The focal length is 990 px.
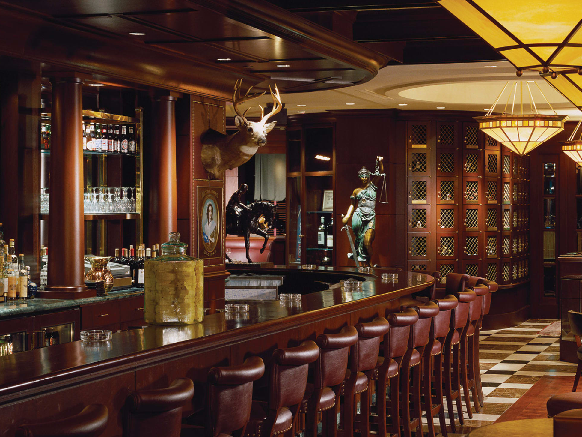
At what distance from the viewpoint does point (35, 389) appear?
3.64m

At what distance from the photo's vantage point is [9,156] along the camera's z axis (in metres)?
7.59

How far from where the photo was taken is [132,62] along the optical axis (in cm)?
791

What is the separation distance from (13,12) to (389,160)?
8.84m

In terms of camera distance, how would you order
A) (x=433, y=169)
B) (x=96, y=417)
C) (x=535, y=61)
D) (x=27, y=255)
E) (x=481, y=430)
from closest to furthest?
(x=96, y=417) < (x=481, y=430) < (x=535, y=61) < (x=27, y=255) < (x=433, y=169)

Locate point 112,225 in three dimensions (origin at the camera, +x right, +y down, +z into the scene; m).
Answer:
(-1.61, 0.06, 9.00)

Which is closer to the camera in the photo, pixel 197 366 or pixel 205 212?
pixel 197 366

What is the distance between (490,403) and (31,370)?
567 centimetres

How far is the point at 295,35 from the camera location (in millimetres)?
7045

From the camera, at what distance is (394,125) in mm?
14606

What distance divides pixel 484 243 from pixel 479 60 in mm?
5723

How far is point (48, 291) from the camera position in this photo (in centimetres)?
737

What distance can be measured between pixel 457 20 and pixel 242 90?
2.31 m

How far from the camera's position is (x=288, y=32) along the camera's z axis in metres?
6.93

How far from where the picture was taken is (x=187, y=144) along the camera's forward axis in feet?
30.4

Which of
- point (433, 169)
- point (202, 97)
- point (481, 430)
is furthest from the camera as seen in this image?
point (433, 169)

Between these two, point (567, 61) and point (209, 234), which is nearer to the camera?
point (567, 61)

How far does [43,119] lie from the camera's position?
814 cm

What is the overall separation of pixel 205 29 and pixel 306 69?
2.20 m

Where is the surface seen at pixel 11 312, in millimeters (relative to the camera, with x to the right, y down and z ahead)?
(-1827, 615, 6571)

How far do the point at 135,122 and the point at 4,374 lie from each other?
5552 millimetres

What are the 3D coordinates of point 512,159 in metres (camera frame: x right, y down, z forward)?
(3.49, -0.93, 15.40)

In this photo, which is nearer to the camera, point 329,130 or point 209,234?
point 209,234
